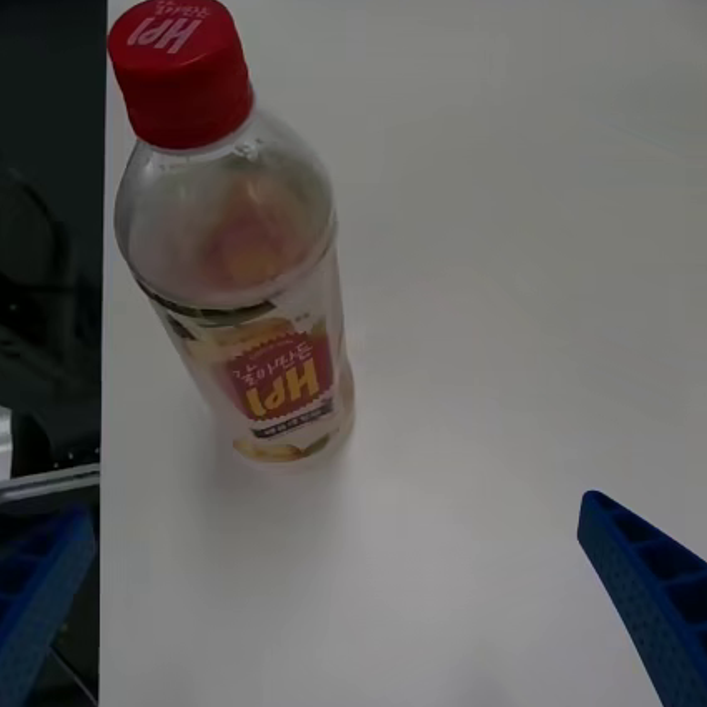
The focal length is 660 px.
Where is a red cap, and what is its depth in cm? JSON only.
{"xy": [173, 70], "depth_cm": 14.9}
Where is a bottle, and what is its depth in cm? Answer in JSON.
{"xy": [238, 240], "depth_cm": 17.8}
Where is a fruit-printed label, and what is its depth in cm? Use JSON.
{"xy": [285, 378], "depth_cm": 23.7}
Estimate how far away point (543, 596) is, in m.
0.275
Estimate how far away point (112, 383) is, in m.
0.332
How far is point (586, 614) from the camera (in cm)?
27.0
